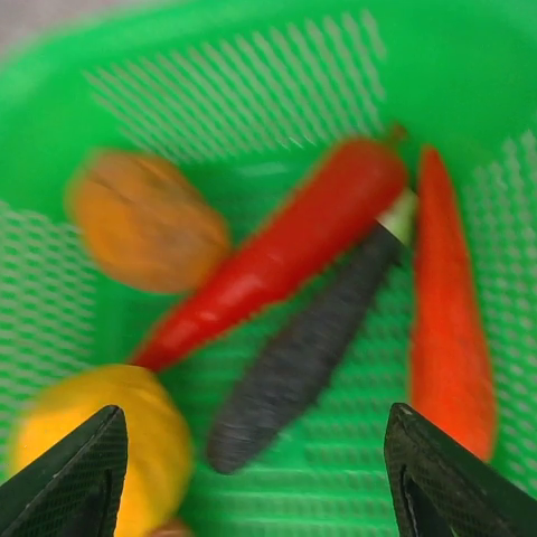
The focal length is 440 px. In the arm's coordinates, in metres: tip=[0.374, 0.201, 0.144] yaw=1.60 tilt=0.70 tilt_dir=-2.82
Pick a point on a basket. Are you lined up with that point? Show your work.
Basket: pixel (510, 67)
Spot straight below the gripper: (311, 395)
Error right in the picture ≈ 0.081 m
Error up in the picture ≈ 0.117 m
Picture right, in the arm's axes = (cos(yaw), sin(yaw)) = (cos(1.60), sin(1.60)) = (-0.029, 1.000)
Picture up, in the arm's axes = (-sin(yaw), cos(yaw)) = (-1.000, -0.029)
Move = error right × picture right + error up × picture up = 0.081 × (-0.029, 1.000) + 0.117 × (-1.000, -0.029) = (-0.119, 0.078) m
New position = tip + move = (0.374, 0.201) + (-0.119, 0.078) = (0.255, 0.279) m
Distance to move = √((-0.119)² + 0.078²) = 0.142 m
Lined up (within 0.02 m)? 0.142 ≥ 0.02, so no
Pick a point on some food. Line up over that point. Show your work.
Food: pixel (275, 263)
Spot straight below the gripper: (311, 395)
Error right in the picture ≈ -0.014 m
Error up in the picture ≈ 0.060 m
Picture right, in the arm's axes = (cos(yaw), sin(yaw)) = (cos(1.60), sin(1.60)) = (-0.029, 1.000)
Picture up, in the arm's axes = (-sin(yaw), cos(yaw)) = (-1.000, -0.029)
Move = error right × picture right + error up × picture up = -0.014 × (-0.029, 1.000) + 0.060 × (-1.000, -0.029) = (-0.060, -0.016) m
New position = tip + move = (0.374, 0.201) + (-0.060, -0.016) = (0.314, 0.185) m
Distance to move = √((-0.060)² + (-0.016)²) = 0.062 m
Lined up to begin with (within 0.02 m)? 0.062 ≥ 0.02, so no
